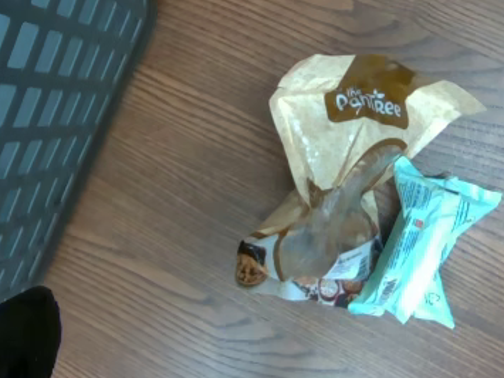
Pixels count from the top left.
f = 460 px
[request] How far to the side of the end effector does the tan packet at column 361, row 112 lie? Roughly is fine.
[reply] right 4 cm
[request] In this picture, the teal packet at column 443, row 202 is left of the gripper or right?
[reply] right
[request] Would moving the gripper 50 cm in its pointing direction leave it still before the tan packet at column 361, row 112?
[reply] no
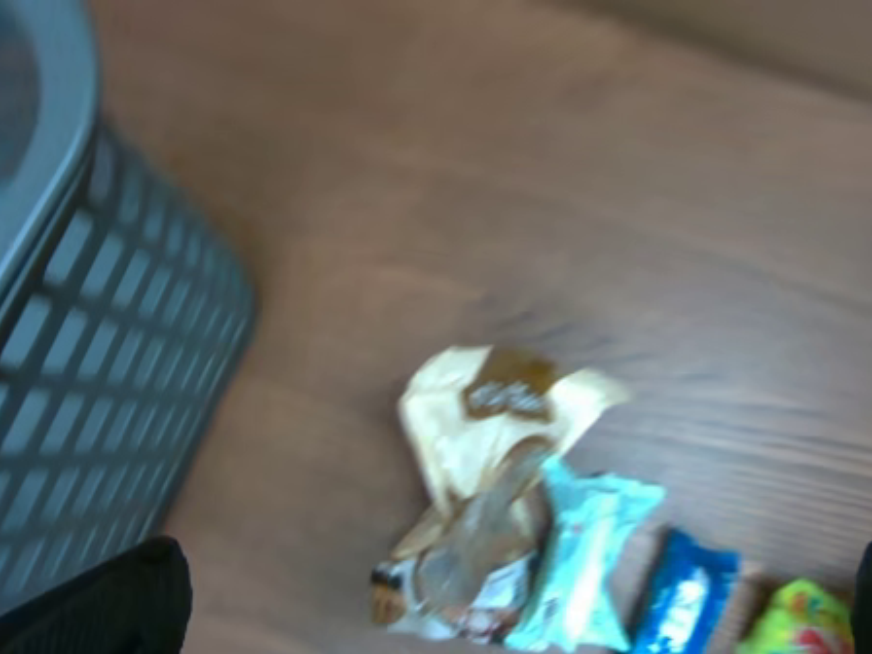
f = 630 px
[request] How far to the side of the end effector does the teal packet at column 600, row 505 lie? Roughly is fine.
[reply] right 6 cm
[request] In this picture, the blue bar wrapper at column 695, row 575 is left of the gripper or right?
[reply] right
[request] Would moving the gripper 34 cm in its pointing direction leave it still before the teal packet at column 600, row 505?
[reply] no
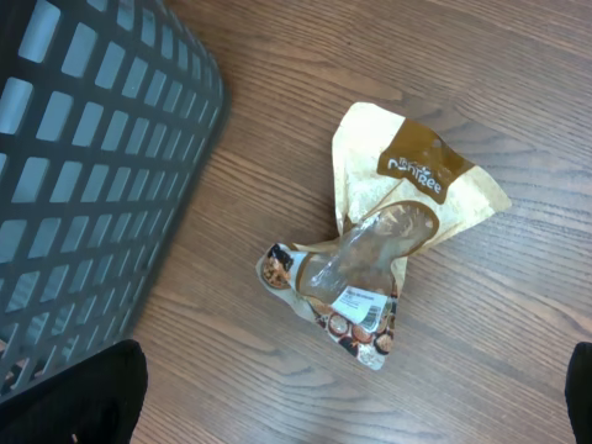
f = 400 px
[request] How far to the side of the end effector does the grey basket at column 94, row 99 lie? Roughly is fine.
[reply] left 15 cm
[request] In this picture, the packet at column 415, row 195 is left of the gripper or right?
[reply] right
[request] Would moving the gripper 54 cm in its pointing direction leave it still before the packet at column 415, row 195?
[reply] no
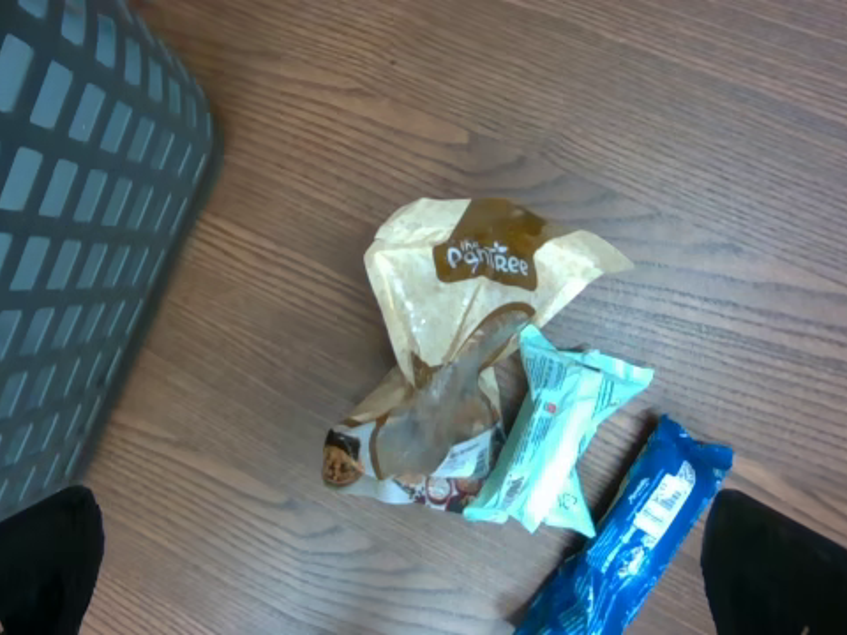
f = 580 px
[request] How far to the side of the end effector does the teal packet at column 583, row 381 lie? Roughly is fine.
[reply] right 11 cm
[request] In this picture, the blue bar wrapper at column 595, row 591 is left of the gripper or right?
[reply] right
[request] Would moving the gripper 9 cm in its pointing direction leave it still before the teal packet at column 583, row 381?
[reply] yes
